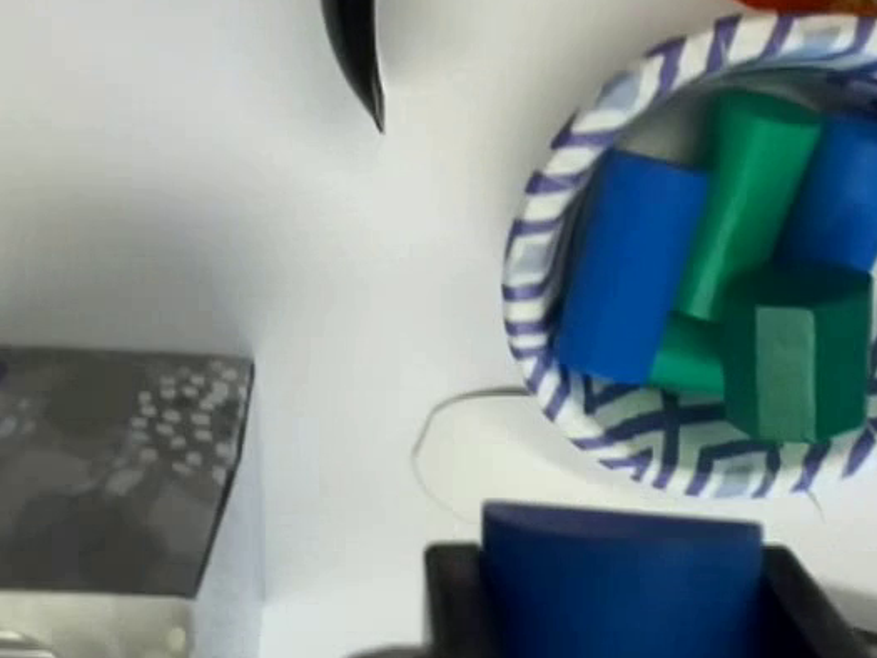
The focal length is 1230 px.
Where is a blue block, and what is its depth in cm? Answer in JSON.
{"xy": [620, 281], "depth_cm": 34.1}
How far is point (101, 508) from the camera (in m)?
0.322
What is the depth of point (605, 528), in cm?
15.4
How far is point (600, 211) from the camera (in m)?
0.339
